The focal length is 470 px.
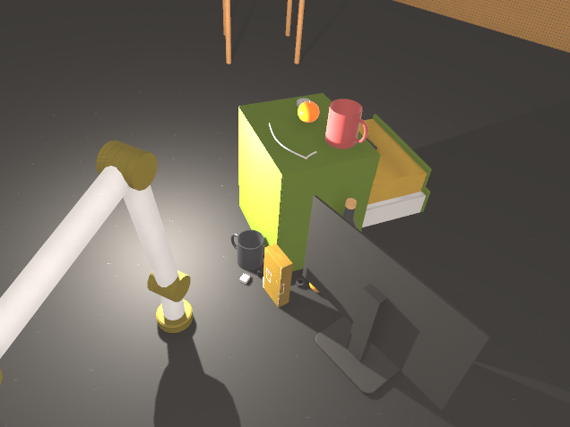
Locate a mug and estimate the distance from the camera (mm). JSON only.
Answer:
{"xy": [344, 125], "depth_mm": 1259}

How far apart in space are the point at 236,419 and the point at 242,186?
0.762m

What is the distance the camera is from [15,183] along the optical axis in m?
1.736

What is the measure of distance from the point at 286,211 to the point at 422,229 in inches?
24.79

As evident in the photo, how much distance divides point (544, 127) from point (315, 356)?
173.7 cm

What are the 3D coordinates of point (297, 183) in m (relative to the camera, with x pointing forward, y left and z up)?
(1.247, -0.032, 0.082)

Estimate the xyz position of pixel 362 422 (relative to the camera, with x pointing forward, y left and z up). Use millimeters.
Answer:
(1165, -194, -524)

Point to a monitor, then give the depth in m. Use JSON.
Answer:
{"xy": [384, 313], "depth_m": 1.138}

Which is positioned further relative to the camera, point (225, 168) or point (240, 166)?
point (225, 168)

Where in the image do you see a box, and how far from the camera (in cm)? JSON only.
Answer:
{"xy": [277, 275], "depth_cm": 132.0}

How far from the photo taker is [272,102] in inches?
58.01

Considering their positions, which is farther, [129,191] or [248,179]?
[248,179]

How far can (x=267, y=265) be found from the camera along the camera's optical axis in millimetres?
1359

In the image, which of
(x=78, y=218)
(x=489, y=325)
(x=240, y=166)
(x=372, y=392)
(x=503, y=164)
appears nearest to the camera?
(x=78, y=218)

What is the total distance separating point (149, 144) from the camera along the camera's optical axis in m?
1.965

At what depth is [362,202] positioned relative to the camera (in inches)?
55.63

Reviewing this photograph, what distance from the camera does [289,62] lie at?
2618mm

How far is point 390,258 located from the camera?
103.7cm

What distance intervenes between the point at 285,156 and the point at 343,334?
534 millimetres

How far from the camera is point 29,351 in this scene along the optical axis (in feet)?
4.098
